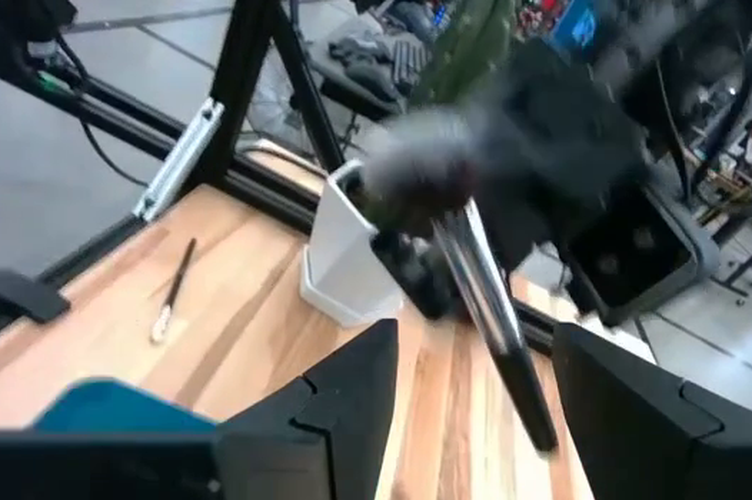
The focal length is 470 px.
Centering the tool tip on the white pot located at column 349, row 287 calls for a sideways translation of 10 cm left.
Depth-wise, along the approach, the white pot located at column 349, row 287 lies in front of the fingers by 35 cm.
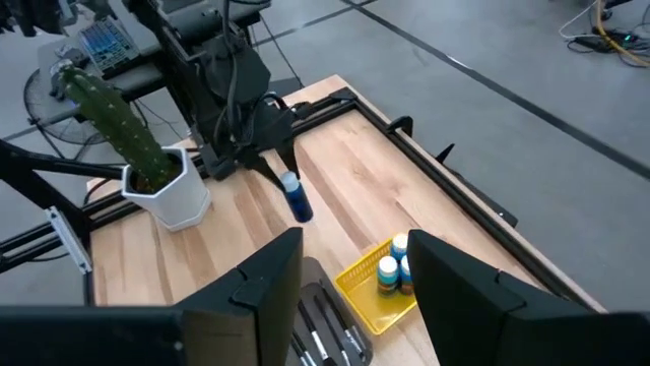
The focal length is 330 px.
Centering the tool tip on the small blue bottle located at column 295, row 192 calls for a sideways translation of 6 cm left.
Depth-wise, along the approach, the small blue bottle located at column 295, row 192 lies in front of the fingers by 39 cm.
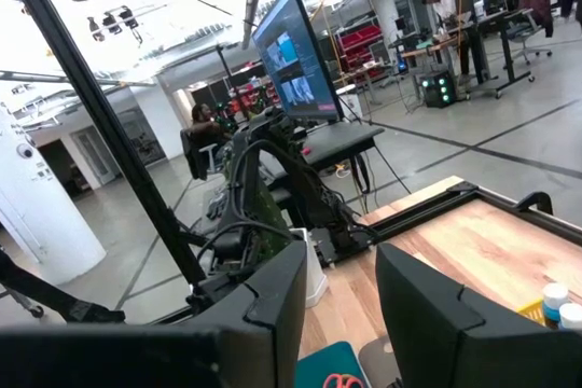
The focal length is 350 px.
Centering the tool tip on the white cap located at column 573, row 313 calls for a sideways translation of 30 cm right.
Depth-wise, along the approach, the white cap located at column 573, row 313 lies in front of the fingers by 24 cm.
